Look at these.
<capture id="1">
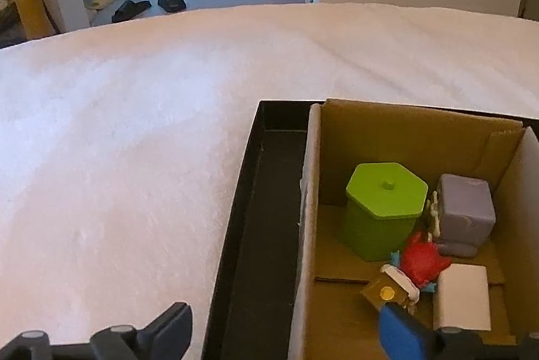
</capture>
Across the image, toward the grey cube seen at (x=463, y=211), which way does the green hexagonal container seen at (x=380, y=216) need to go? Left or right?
right
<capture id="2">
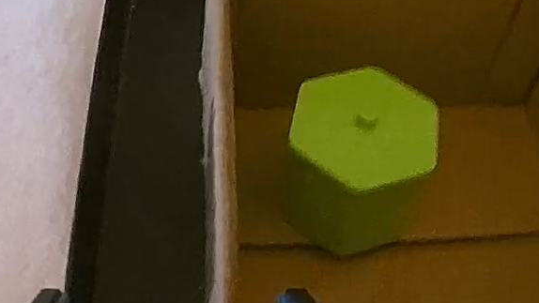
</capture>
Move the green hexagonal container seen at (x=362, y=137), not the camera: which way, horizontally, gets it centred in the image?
left
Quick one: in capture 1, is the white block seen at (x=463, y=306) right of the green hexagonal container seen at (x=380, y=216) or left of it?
right
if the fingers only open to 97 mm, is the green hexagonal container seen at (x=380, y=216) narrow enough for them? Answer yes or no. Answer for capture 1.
Yes.
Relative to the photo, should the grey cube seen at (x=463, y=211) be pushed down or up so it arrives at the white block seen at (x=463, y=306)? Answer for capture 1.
down
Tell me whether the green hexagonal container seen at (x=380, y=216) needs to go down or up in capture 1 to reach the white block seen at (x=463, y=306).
down
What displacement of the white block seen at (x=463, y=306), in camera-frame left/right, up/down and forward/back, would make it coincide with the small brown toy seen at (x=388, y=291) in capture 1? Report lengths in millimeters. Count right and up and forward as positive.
(-49, 10, 10)
